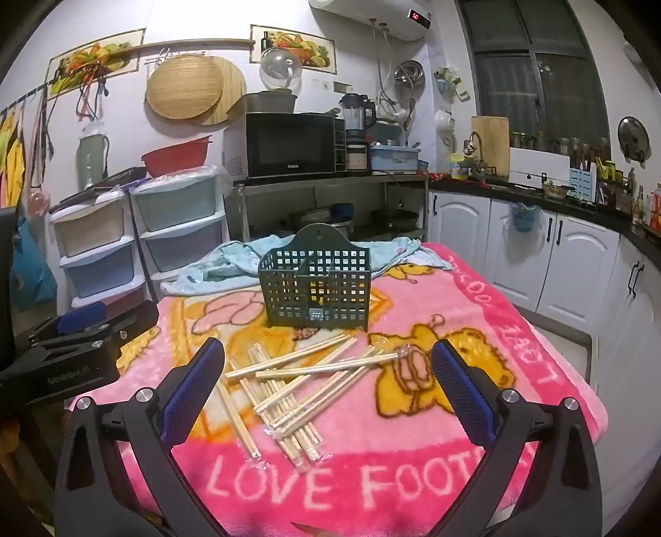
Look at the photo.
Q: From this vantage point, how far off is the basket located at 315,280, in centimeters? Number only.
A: 38.7
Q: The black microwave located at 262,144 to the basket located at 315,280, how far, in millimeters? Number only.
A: 698
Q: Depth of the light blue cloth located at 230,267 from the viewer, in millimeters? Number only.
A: 613
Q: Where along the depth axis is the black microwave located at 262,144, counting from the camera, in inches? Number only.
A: 33.0
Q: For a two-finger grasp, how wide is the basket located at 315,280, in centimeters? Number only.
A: 17.4
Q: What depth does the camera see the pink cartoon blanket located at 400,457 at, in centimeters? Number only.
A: 19.7
